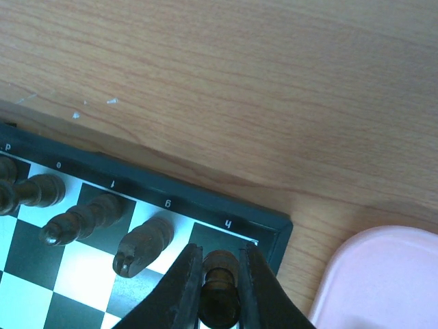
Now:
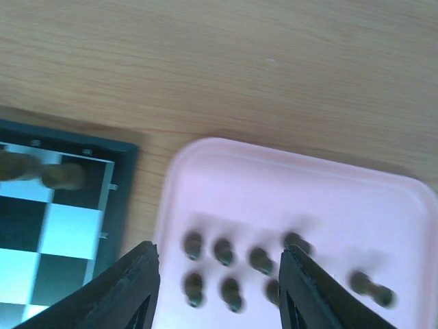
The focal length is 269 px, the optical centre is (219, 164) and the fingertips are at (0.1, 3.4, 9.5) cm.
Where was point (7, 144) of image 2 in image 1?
[136, 201]
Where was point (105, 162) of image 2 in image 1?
[246, 240]
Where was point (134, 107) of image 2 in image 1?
[287, 160]
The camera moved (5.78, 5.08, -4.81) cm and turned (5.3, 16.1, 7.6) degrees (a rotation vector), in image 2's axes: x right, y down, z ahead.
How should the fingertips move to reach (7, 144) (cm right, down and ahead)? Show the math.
Match in image 1: (136, 201)
Lens distortion: small
With the camera's turn undone = (136, 201) rotated by (-5.3, -16.1, -7.6) degrees = (49, 252)
Shift in y = 252 - 144 = 108 px
Pixels from centre = 252 - 164 = 88 px
Depth = (focal length * move down - pixels from centre * move ahead) / shift = (269 * 5.08 - 88 * (-4.81)) / 108 = (1366.52 - (-423.28)) / 108 = 1789.8 / 108 = 16.6 cm
Right of the camera: about -13.3 cm
Down from the camera: about -1.2 cm
Offset = (right, down, depth) - fingertips = (-13.3, -1.2, 16.6) - (0.1, 3.4, 9.5) = (-13.4, -4.6, 7.1) cm
Between the fingers? no
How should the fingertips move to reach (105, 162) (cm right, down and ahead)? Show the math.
Match in image 1: (246, 240)
Lens distortion: small
With the camera's turn undone = (246, 240) rotated by (-5.3, -16.1, -7.6) degrees = (182, 269)
Shift in y = 269 - 162 = 107 px
Pixels from centre = 269 - 164 = 105 px
Depth = (focal length * move down - pixels from centre * move ahead) / shift = (269 * 5.08 - 105 * (-4.81)) / 107 = (1366.52 - (-505.05)) / 107 = 1871.57 / 107 = 17.5 cm
Right of the camera = (x - centre x) * depth / focal length = (105 - 219) * 17.5 / 269 = -7.4 cm
Down from the camera = (y - centre y) * depth / focal length = (162 - 164) * 17.5 / 269 = -0.1 cm
Offset = (right, down, depth) - fingertips = (-7.4, -0.1, 17.5) - (0.1, 3.4, 9.5) = (-7.5, -3.5, 8.0) cm
Between the fingers? no
